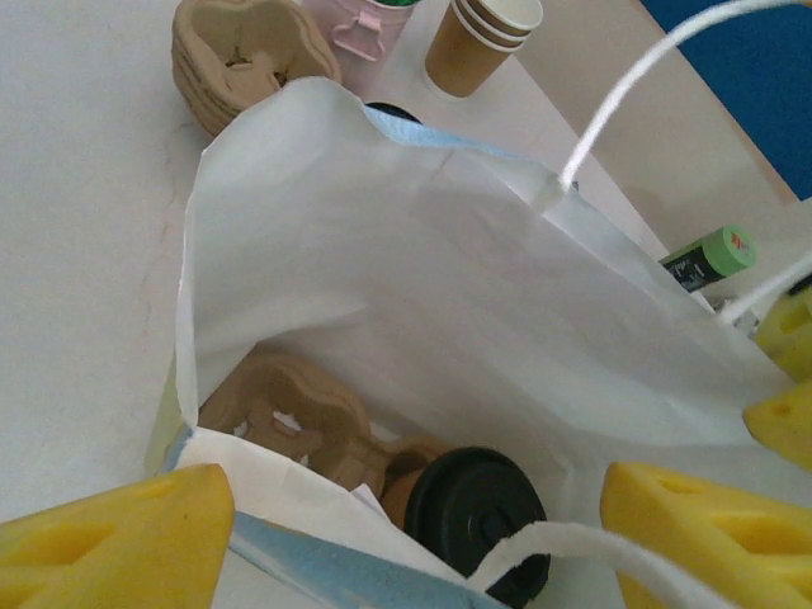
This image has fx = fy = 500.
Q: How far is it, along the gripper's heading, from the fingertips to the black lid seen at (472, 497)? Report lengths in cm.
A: That'd be 12.1 cm.
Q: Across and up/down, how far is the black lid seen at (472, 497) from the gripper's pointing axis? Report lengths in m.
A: It's 0.032 m right and 0.132 m down.
